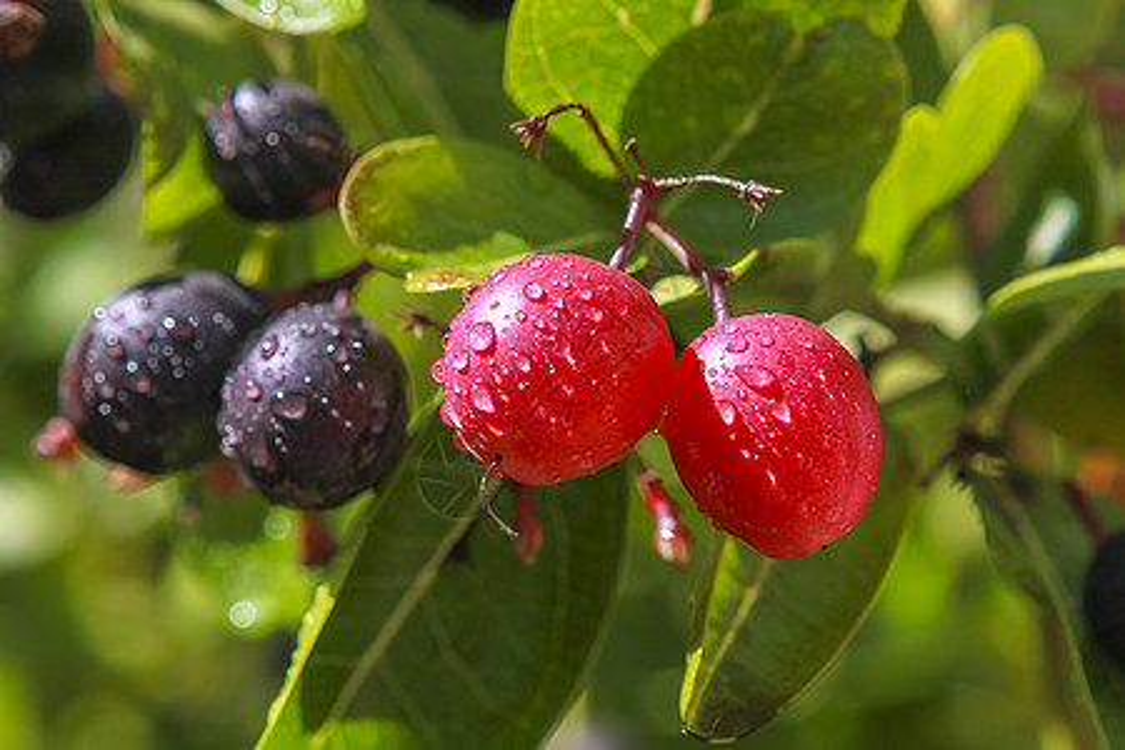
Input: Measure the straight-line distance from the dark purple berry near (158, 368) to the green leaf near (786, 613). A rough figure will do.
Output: 26 mm.
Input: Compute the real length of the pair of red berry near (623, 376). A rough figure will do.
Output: 15 mm.
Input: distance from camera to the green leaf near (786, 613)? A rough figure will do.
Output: 78 mm.
